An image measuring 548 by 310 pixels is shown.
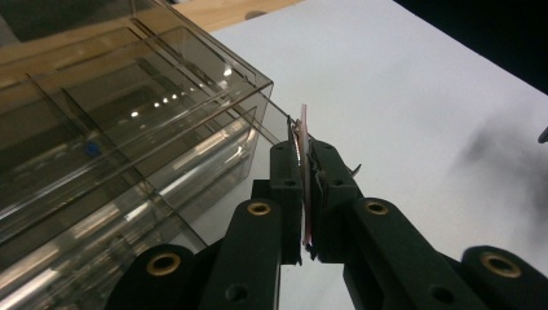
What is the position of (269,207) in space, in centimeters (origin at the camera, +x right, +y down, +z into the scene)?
(-0.1, 1.3, 7.3)

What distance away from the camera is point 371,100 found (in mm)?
336

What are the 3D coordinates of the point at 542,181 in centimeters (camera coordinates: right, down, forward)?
(30.8, 3.0, 32.0)

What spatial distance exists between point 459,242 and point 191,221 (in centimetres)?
23.2

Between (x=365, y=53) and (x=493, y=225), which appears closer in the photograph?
(x=493, y=225)

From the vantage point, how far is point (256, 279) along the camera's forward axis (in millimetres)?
51

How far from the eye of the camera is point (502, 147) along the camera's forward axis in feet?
1.111

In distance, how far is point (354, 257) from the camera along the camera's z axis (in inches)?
2.87

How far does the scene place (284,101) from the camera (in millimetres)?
302

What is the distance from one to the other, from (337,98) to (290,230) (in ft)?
0.881

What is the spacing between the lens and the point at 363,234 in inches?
2.60

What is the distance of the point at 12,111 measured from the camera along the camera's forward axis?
18.2 cm

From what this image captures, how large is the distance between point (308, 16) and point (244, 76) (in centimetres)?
31.3

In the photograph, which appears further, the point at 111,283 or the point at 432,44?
the point at 432,44

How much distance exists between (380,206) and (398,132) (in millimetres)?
267

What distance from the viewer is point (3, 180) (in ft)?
0.631

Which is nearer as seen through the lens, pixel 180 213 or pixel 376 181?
pixel 180 213

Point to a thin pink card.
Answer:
(305, 165)
